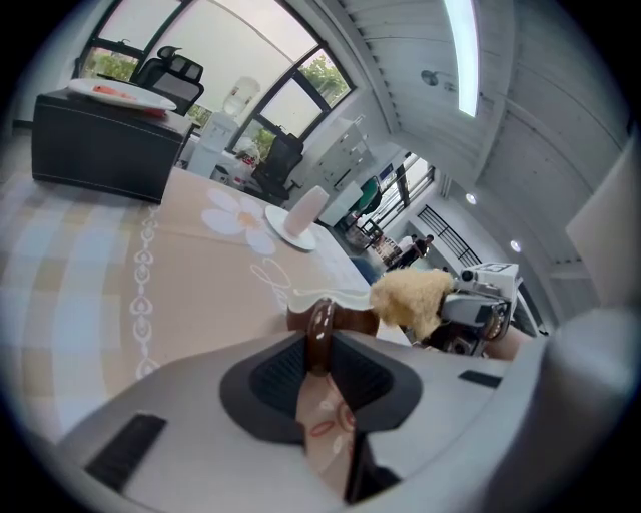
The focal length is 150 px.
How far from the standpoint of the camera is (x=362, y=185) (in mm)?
2893

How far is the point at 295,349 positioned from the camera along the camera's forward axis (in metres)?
0.090

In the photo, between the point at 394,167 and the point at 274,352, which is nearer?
the point at 274,352

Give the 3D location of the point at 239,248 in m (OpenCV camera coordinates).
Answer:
(-0.114, -0.010, 0.208)

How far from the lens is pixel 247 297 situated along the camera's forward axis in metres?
0.165

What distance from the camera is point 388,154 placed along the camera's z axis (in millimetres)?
2763

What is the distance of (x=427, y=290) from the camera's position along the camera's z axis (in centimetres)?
10.7

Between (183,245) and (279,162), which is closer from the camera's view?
(183,245)

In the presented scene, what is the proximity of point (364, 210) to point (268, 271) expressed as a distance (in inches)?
137.36

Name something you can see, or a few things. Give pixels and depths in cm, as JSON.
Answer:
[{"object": "scrubber", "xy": [411, 298], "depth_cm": 10.0}, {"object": "brown cup", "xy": [347, 314], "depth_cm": 11.4}]

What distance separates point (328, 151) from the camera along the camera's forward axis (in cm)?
187.3

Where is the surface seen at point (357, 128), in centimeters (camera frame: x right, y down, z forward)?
(56.4, -182.0, 174.3)

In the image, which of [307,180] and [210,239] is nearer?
[210,239]

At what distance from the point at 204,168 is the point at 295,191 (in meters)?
1.255

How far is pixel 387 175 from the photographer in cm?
325.1

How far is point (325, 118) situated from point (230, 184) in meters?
1.830

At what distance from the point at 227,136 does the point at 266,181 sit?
0.725m

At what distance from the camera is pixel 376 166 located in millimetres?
2845
